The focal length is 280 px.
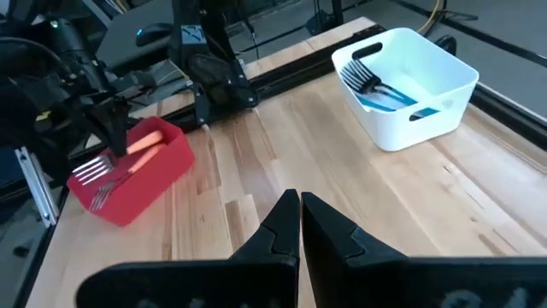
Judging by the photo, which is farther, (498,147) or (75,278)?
(75,278)

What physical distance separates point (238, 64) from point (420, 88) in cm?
41.7

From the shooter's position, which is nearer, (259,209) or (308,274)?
(308,274)

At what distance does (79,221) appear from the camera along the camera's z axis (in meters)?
0.488

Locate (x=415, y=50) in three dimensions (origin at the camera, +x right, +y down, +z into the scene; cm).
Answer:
(21.9, -16.5, 43.8)

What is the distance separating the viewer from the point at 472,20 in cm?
210.7

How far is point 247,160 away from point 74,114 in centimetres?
26.3

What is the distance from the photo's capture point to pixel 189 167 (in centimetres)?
49.9

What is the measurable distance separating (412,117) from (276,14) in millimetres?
3352

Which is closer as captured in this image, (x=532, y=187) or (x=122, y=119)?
(x=532, y=187)

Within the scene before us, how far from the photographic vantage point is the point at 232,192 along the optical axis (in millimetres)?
435

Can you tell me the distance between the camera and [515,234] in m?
0.286

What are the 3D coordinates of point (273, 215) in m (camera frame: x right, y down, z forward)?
(-0.001, 0.018, 0.081)

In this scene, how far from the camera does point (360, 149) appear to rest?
42.2 centimetres

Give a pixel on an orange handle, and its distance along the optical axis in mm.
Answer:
(147, 140), 507 mm

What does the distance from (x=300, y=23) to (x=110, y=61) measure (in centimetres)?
246.1

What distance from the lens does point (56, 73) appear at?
14.00 inches

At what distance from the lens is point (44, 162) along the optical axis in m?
0.531

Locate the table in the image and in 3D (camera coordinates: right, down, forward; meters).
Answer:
(295, 158), at (0.027, 0.008, 0.446)
